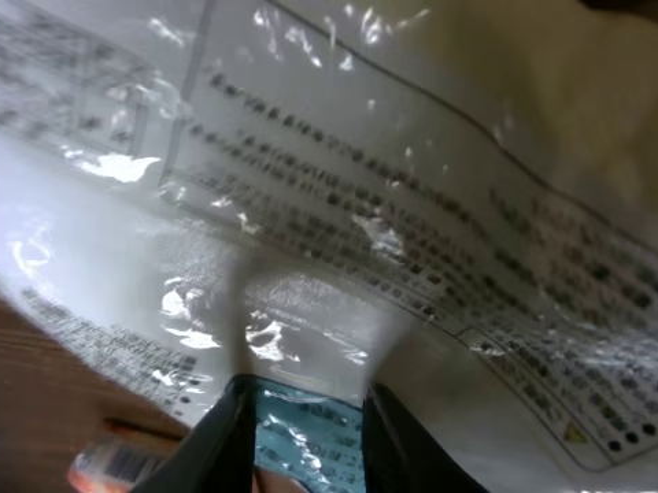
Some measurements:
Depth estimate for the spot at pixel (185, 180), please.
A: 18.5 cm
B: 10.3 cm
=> B: 10.3 cm
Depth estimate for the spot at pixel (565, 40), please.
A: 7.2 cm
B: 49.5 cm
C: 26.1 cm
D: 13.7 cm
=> A: 7.2 cm
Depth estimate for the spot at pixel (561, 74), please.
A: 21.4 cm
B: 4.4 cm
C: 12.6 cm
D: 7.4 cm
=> D: 7.4 cm
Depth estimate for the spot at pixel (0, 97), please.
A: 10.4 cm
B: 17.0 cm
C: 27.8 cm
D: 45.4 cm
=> A: 10.4 cm
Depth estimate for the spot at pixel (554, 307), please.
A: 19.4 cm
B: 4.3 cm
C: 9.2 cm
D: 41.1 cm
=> C: 9.2 cm
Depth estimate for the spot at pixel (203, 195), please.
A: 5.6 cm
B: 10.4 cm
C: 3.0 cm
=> B: 10.4 cm
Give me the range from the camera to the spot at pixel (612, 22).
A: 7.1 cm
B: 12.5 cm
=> A: 7.1 cm
